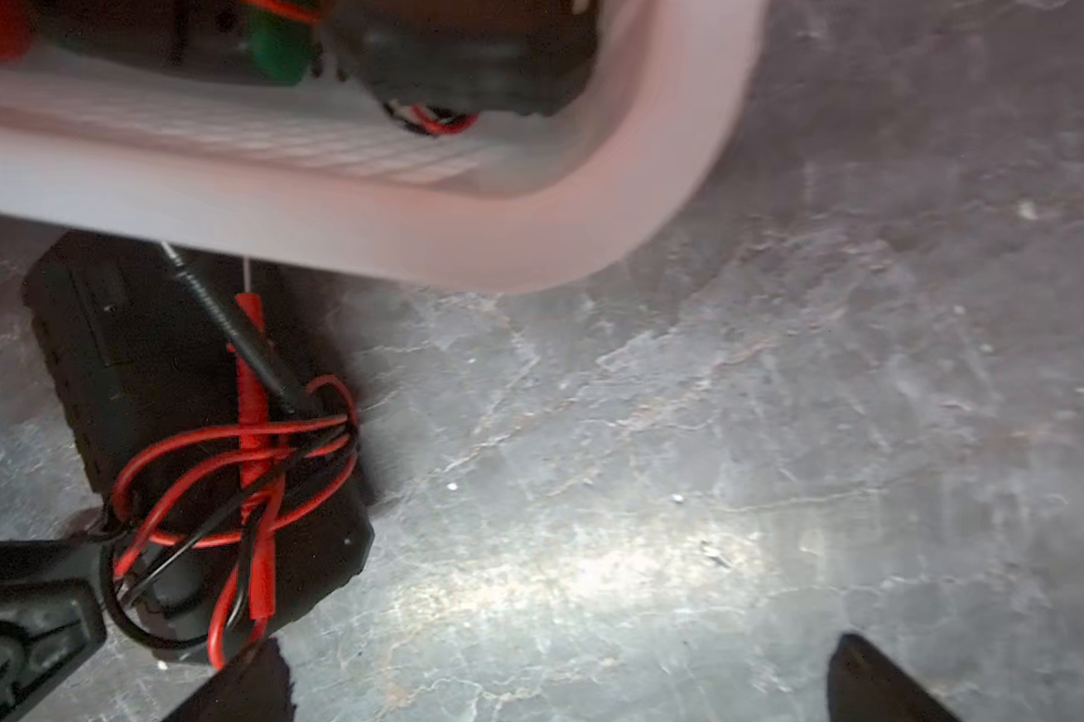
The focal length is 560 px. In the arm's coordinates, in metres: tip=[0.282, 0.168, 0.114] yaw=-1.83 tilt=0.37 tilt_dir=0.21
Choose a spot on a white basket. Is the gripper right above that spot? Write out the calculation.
White basket: pixel (269, 173)
Where the gripper would land: (605, 466)
Error right in the picture ≈ -0.050 m
Error up in the picture ≈ 0.079 m
Picture right, in the arm's axes = (cos(yaw), sin(yaw)) = (cos(-1.83), sin(-1.83)) = (-0.256, -0.967)
Picture up, in the arm's axes = (-sin(yaw), cos(yaw)) = (0.967, -0.256)
Move = error right · picture right + error up · picture up = -0.050 · (-0.256, -0.967) + 0.079 · (0.967, -0.256) = (0.089, 0.028) m
New position = tip + move = (0.282, 0.168) + (0.089, 0.028) = (0.371, 0.196) m
Length of the move = √(0.089² + 0.028²) = 0.093 m
Lined up (within 0.02 m)? 0.093 ≥ 0.02, so no
